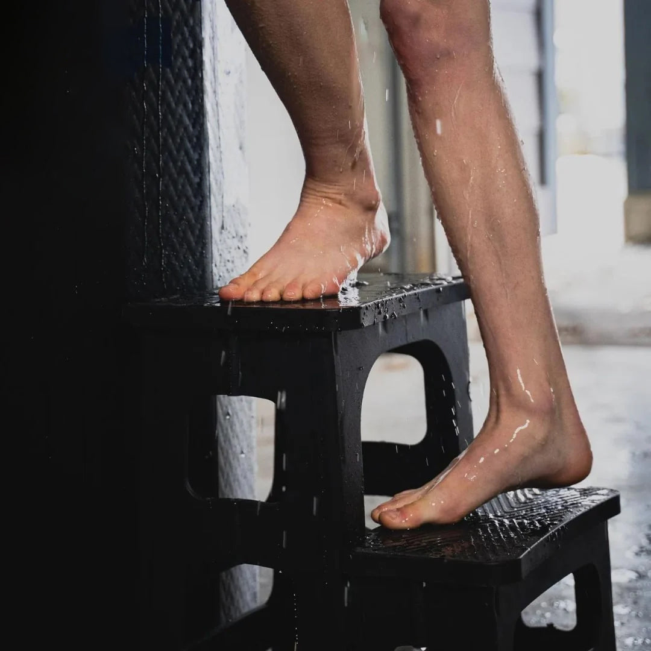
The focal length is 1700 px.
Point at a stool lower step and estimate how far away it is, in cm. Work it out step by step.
Position in the image: (489, 538)
Opposite edges: (354, 571), (618, 505)
Span in the image = sqrt((618 - 354)**2 + (571 - 505)**2) = 272 px
Physical span ~ 28.0 cm
Depth = focal length * physical span / span in the image = 1700 * 28.0 / 272 = 175.0 cm
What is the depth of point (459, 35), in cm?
184.1
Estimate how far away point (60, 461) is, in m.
1.996
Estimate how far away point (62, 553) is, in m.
1.997
